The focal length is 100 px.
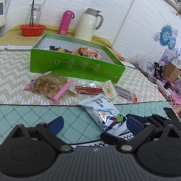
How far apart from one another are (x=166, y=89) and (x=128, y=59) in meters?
0.516

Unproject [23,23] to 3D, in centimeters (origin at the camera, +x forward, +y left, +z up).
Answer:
(51.0, 49.1, 47.5)

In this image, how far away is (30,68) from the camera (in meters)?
0.240

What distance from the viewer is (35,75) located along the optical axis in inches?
9.61

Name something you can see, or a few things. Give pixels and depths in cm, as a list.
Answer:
- dark stick pack [125,94]: 30.5 cm
- red sausage pack [88,89]: 25.8 cm
- small yellow packet [109,89]: 27.6 cm
- green box [74,65]: 26.6 cm
- red basket [33,30]: 45.2 cm

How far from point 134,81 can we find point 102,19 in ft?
1.520

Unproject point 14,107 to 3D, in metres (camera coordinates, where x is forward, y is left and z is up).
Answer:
(0.156, 0.145, -0.031)

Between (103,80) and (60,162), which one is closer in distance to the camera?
(60,162)

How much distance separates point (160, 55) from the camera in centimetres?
112.8

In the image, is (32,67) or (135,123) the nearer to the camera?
(135,123)

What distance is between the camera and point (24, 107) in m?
0.166

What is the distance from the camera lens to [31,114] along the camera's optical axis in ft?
0.535

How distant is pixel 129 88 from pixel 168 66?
138.6 cm

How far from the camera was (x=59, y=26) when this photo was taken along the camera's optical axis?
0.634 m

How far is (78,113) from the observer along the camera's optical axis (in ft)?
0.664

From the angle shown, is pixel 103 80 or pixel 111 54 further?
pixel 111 54

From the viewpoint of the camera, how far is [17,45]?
35.0cm

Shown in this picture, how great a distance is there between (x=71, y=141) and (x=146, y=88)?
1.330 feet
